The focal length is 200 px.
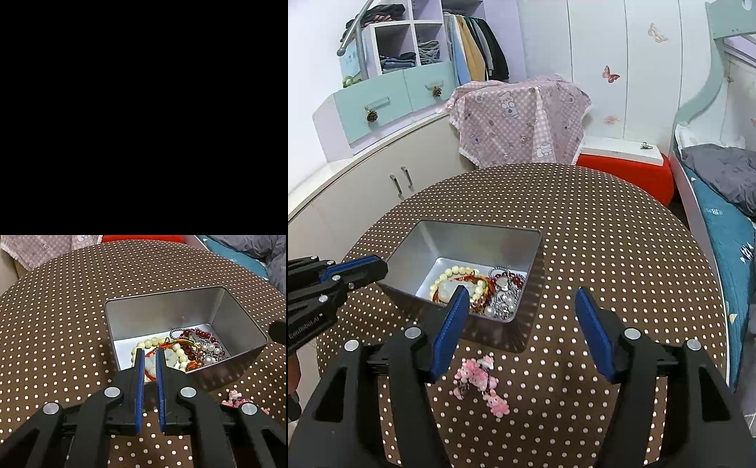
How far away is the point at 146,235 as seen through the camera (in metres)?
1.25

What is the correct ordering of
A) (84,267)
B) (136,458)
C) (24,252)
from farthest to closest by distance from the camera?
1. (24,252)
2. (84,267)
3. (136,458)

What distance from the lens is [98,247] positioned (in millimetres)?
374

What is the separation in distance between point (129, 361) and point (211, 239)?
1244 millimetres

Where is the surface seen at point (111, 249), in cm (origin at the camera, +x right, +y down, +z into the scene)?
(-7.0, -21.1, 37.1)

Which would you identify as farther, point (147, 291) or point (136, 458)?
point (147, 291)

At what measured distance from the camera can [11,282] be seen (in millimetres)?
899

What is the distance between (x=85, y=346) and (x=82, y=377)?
1.62 inches

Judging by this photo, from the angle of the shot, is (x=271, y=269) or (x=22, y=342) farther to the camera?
(x=271, y=269)

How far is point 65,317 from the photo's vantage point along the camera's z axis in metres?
0.25

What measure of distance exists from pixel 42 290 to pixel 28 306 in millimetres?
40

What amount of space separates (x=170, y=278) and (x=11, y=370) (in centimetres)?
28.4

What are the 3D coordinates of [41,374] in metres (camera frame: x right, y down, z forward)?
(-0.112, 0.030, 0.200)

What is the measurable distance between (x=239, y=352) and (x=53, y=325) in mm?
233

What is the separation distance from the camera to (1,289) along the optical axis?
798 mm

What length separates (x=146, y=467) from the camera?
15.6cm

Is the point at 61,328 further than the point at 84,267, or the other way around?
the point at 84,267

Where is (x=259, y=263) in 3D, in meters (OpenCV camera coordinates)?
(0.725, -0.503, 0.972)

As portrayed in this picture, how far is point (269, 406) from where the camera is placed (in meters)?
0.19

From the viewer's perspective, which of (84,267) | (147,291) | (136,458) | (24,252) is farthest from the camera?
(24,252)

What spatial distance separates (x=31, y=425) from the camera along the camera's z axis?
61 mm

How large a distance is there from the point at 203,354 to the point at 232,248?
3.748 ft

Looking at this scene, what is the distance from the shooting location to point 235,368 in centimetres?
17.3
